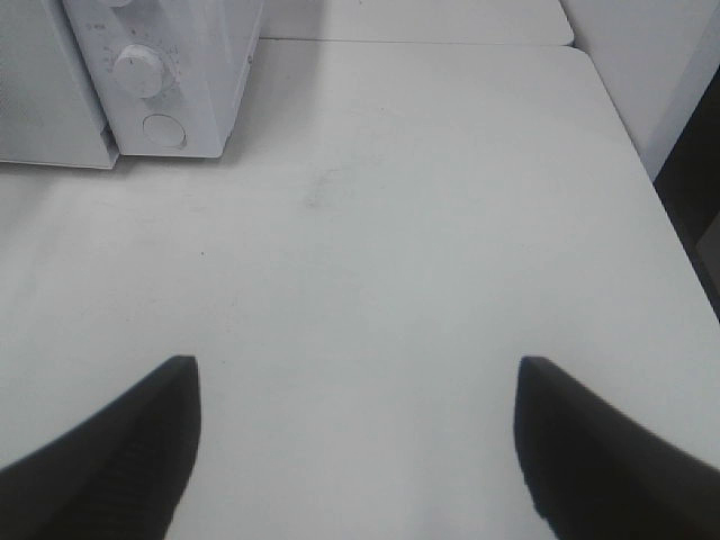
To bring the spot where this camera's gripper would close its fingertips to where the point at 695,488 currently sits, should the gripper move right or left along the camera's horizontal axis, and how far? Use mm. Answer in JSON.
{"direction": "right", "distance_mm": 43}

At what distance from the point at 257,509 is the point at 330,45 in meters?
0.53

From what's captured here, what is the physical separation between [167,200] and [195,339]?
0.501ft

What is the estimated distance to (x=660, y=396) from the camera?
388 millimetres

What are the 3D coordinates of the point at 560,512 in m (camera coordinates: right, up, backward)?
(0.036, -0.047, -0.100)

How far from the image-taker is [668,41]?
1.726 ft

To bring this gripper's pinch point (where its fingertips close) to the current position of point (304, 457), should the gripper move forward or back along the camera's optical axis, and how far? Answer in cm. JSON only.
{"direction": "forward", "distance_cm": 23.4}

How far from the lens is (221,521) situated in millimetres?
331

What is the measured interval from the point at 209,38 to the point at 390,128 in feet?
0.66

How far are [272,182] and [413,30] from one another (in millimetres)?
323

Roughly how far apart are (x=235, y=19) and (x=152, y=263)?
254 millimetres

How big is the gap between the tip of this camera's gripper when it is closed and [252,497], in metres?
0.26

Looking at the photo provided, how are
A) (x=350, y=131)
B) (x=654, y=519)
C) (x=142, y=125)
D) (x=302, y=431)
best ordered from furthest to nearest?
(x=350, y=131)
(x=142, y=125)
(x=302, y=431)
(x=654, y=519)

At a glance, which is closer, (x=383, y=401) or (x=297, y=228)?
(x=383, y=401)

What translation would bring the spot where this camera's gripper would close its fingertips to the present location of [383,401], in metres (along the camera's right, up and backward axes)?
(0.015, -0.072, -0.259)

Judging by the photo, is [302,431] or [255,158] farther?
[255,158]

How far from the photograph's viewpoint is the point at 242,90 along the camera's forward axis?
58.2 cm

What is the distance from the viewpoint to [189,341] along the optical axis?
40.8 cm

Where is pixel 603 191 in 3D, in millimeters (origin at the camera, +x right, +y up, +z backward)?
(226, 53, -526)

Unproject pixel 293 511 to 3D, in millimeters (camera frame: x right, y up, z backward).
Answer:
(-39, -155, -334)

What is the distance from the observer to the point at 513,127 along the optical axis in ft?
1.93

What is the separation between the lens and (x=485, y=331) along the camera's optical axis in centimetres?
41.9

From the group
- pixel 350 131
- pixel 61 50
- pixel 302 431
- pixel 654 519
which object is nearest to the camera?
pixel 654 519

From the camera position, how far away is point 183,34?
0.43 meters

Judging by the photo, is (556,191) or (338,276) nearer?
(338,276)

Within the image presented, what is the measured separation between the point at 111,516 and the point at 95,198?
1.566 feet

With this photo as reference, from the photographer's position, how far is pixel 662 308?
43.8cm
